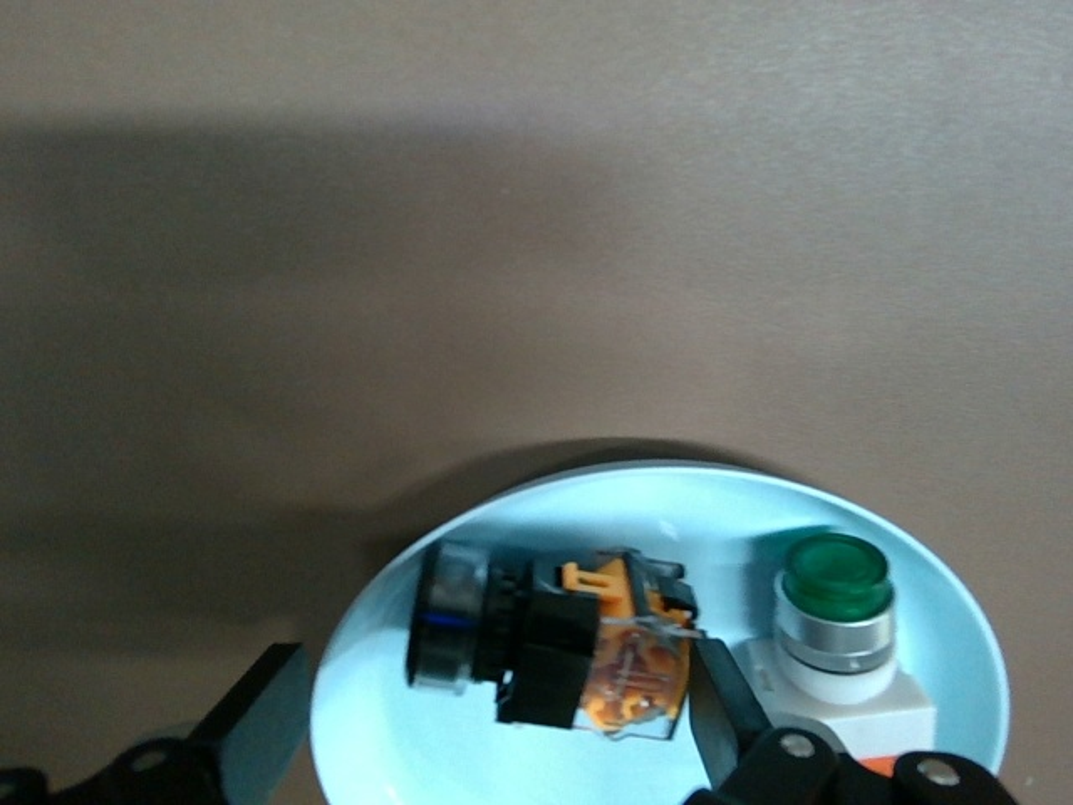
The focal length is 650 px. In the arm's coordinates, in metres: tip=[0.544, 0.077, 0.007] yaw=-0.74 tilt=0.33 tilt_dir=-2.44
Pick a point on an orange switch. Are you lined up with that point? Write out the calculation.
Orange switch: at (554, 644)
Going straight down, the gripper lands at: (501, 655)
Gap right in the picture ≈ 0.014 m
Gap up in the picture ≈ 0.022 m
Picture right, in the arm's axes = (cos(yaw), sin(yaw)) = (cos(-0.74), sin(-0.74)) = (0.738, -0.674)
Picture up, in the arm's axes = (-sin(yaw), cos(yaw)) = (0.674, 0.738)
Move = gap right · picture right + gap up · picture up = 0.014 · (0.738, -0.674) + 0.022 · (0.674, 0.738) = (0.025, 0.007) m
New position = tip + move = (0.544, 0.077) + (0.025, 0.007) = (0.569, 0.084) m
Distance to move = √(0.025² + 0.007²) = 0.026 m
Lined up (within 0.02 m)? 0.026 ≥ 0.02, so no
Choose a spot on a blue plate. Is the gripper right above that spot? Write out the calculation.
Blue plate: at (938, 587)
Going straight down, the gripper lands at: (501, 655)
Gap right in the picture ≈ 0.104 m
Gap up in the picture ≈ 0.021 m
Picture right, in the arm's axes = (cos(yaw), sin(yaw)) = (cos(-0.74), sin(-0.74)) = (0.738, -0.674)
Picture up, in the arm's axes = (-sin(yaw), cos(yaw)) = (0.674, 0.738)
Move = gap right · picture right + gap up · picture up = 0.104 · (0.738, -0.674) + 0.021 · (0.674, 0.738) = (0.091, -0.055) m
New position = tip + move = (0.544, 0.077) + (0.091, -0.055) = (0.635, 0.022) m
Distance to move = √(0.091² + (-0.055)²) = 0.106 m
Lined up (within 0.02 m)? 0.106 ≥ 0.02, so no
